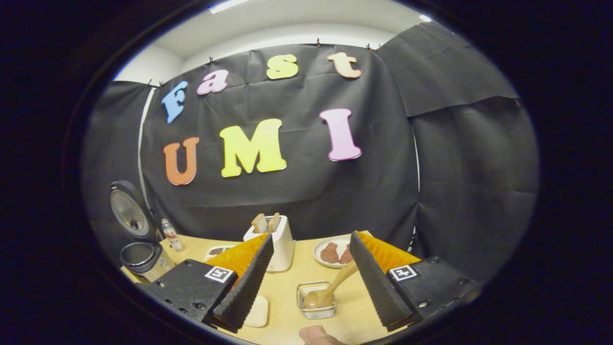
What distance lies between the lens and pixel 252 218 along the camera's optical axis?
738 millimetres

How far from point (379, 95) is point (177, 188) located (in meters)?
1.379

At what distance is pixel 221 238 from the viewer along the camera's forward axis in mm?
719

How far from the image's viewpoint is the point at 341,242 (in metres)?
0.544

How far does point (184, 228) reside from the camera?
26.84 inches

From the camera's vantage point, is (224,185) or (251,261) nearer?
(251,261)

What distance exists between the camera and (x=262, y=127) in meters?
0.759

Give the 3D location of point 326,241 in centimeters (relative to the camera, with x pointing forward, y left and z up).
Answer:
(56.4, -7.4, -29.9)

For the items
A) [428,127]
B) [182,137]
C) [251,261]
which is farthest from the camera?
[182,137]

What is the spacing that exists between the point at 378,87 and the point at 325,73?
1.102 feet

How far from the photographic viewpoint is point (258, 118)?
2.472ft

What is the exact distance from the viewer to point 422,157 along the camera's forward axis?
2.271 ft

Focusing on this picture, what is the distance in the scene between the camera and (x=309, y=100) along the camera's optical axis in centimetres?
75.5

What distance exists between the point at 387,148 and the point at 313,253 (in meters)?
0.690

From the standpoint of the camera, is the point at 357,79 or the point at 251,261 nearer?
the point at 251,261

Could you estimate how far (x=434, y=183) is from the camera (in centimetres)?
62.4

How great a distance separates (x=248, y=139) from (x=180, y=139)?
0.499 m

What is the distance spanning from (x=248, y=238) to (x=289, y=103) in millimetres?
765

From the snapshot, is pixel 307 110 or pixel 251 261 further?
pixel 307 110

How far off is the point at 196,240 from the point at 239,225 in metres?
0.290

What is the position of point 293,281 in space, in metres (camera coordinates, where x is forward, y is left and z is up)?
(0.358, 0.044, -0.362)

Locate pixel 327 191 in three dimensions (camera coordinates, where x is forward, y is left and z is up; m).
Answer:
(0.756, -0.097, -0.088)

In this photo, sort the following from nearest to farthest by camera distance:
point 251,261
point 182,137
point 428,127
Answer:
point 251,261
point 428,127
point 182,137
